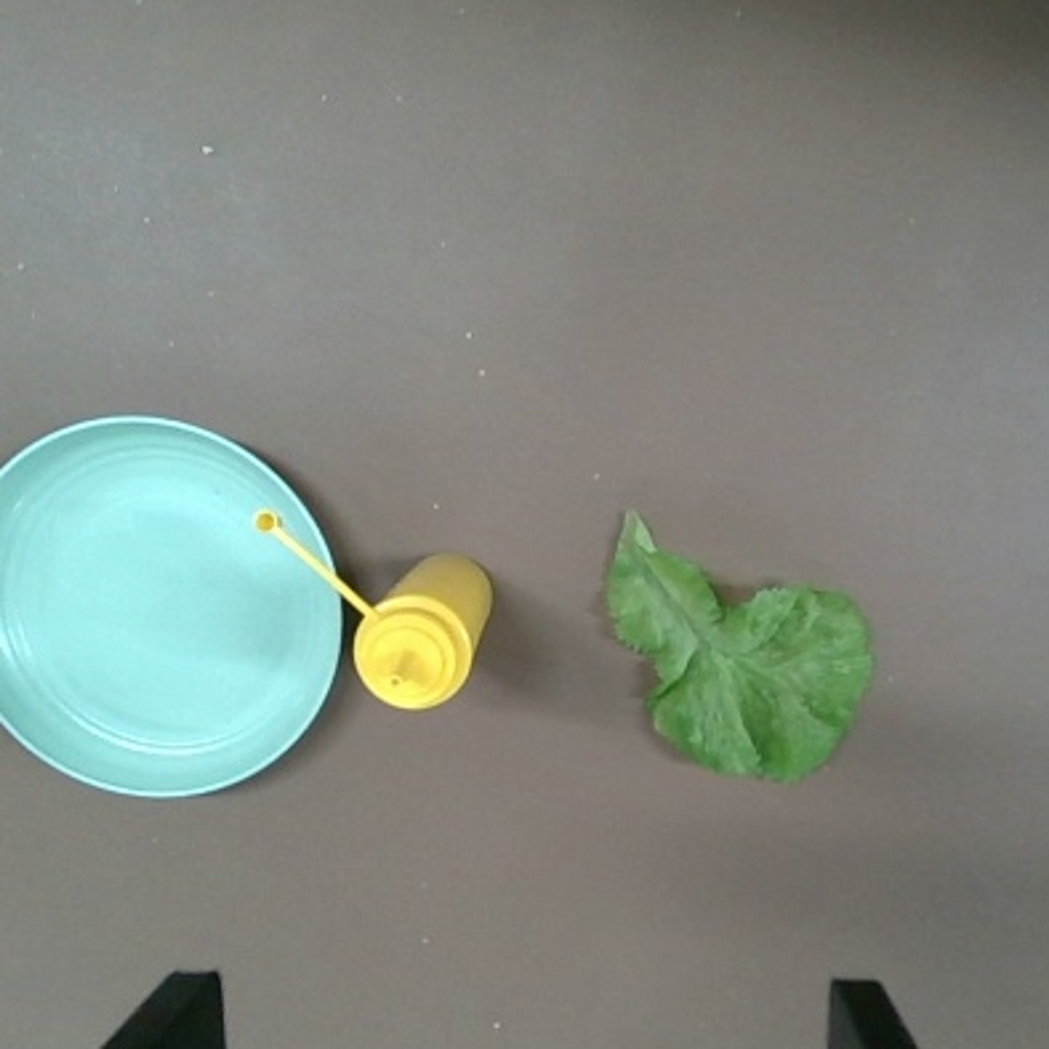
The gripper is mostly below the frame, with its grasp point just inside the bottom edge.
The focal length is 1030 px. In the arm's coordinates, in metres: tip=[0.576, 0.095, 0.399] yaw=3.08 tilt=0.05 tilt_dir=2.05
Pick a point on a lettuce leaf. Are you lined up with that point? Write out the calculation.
Lettuce leaf: pixel (765, 674)
Where the gripper would land: (558, 622)
Offset right in the picture: about 0.111 m
Offset up in the picture: about -0.028 m
Picture right, in the arm's axes = (cos(yaw), sin(yaw)) = (cos(3.08), sin(3.08)) = (-0.998, 0.062)
Picture up, in the arm's axes = (-sin(yaw), cos(yaw)) = (-0.062, -0.998)
Move = offset right * picture right + offset up * picture up = 0.111 * (-0.998, 0.062) + (-0.028) * (-0.062, -0.998) = (-0.109, 0.035) m
Goal = tip + move = (0.576, 0.095) + (-0.109, 0.035) = (0.467, 0.130) m
Distance to move = sqrt((-0.109)^2 + 0.035^2) = 0.114 m
Lined up (within 0.02 m)? 0.114 >= 0.02, so no
